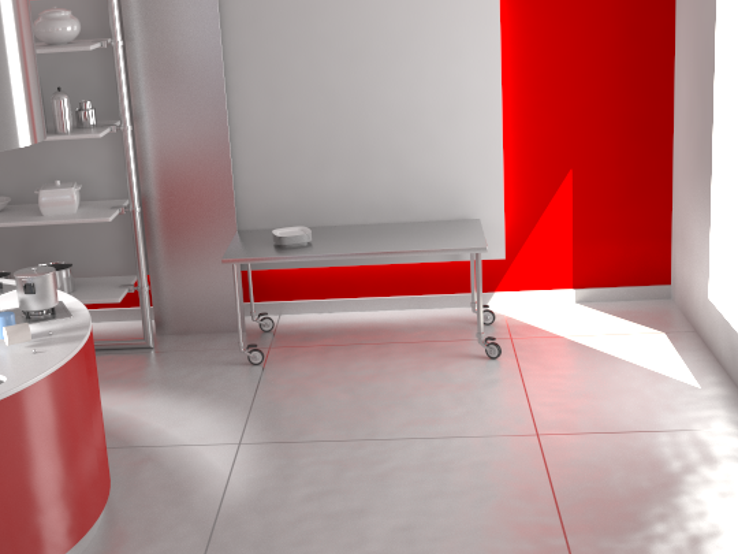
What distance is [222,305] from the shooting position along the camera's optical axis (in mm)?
7880

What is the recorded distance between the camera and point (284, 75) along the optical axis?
297 inches

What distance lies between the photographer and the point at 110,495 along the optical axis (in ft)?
18.5

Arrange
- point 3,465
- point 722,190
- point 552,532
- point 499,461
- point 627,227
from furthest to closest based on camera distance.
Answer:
point 627,227 > point 722,190 > point 499,461 > point 552,532 > point 3,465

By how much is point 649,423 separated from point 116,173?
3.68 m

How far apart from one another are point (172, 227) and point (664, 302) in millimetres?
3247

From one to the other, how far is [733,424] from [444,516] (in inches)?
67.3

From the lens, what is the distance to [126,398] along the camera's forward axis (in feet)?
22.5

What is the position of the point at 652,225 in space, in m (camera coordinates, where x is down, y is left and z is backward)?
(-0.34, -1.84, -8.04)

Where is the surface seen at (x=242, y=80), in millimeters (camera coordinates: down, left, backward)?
(-1229, 791, -7551)

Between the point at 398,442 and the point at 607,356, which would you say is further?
the point at 607,356

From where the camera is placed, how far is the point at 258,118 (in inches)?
300

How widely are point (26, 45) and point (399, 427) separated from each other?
8.67ft

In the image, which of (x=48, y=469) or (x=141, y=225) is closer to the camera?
(x=48, y=469)

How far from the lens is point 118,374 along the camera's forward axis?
7.26m

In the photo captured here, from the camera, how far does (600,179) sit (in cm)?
797

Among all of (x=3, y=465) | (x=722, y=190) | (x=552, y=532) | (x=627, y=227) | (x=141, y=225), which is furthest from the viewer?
(x=627, y=227)

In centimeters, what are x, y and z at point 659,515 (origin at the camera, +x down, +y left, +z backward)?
(101, -123, -522)

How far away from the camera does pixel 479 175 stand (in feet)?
25.2

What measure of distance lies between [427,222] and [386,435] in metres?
1.92

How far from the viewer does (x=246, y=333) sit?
7.91 meters

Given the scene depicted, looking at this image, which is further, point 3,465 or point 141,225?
point 141,225

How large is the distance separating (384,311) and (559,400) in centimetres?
196
